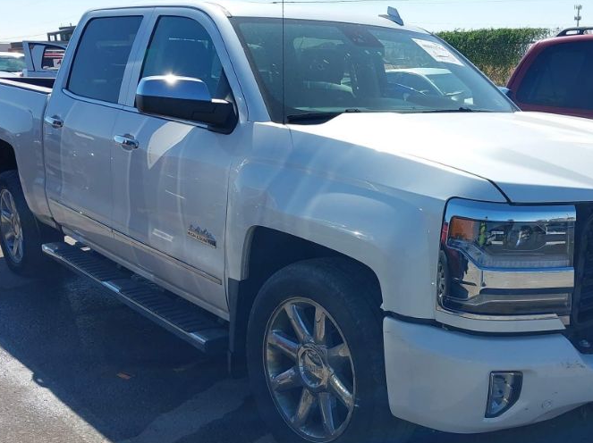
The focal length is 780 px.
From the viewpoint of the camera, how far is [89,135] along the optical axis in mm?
4795

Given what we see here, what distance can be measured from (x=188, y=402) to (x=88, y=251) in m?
1.97

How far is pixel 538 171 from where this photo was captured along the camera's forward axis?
9.16 ft

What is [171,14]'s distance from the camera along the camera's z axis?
4.40m

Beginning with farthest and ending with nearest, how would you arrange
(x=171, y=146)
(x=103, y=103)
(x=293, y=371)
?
(x=103, y=103)
(x=171, y=146)
(x=293, y=371)

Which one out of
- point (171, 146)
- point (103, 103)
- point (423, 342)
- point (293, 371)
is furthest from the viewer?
point (103, 103)

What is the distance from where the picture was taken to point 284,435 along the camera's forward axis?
3.44m

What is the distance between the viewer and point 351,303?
2.96 metres

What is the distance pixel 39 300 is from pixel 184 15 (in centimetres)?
275

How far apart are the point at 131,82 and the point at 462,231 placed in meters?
2.56

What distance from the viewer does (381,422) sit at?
2.98 m

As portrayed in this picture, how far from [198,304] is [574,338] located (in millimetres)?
2033

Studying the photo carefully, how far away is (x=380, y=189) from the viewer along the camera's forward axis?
2.87 meters

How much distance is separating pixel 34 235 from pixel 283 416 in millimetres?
3486

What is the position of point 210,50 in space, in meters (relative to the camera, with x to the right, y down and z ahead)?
(-0.43, -0.87, 4.07)

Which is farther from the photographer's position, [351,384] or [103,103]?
[103,103]

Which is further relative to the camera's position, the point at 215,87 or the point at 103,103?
the point at 103,103

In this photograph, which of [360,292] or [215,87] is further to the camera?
[215,87]

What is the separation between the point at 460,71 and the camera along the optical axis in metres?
4.75

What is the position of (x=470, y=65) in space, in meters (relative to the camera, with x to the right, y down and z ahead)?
(1.10, -0.99, 4.92)

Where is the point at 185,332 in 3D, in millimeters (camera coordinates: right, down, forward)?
(-546, 552, 3893)

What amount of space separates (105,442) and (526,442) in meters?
2.00

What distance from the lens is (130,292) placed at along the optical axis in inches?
182
